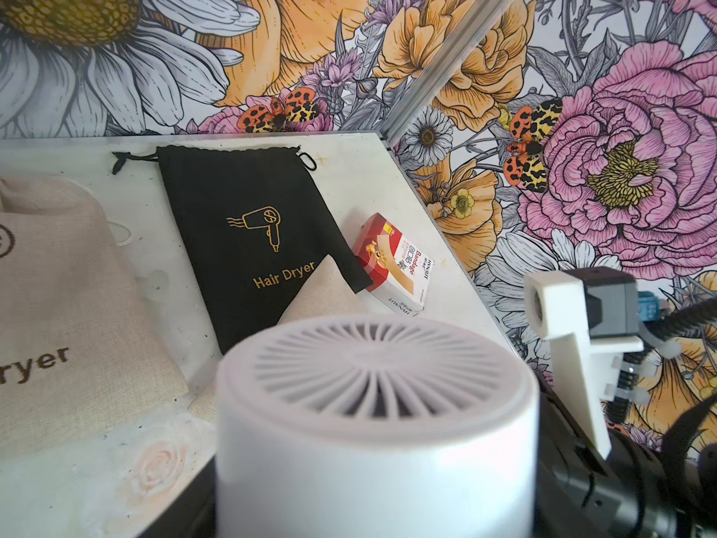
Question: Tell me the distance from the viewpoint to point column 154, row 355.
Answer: approx. 26.6cm

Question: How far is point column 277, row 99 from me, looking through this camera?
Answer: approx. 48.7cm

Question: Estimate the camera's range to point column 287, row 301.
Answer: approx. 39.3cm

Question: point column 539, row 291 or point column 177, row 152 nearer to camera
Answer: point column 539, row 291

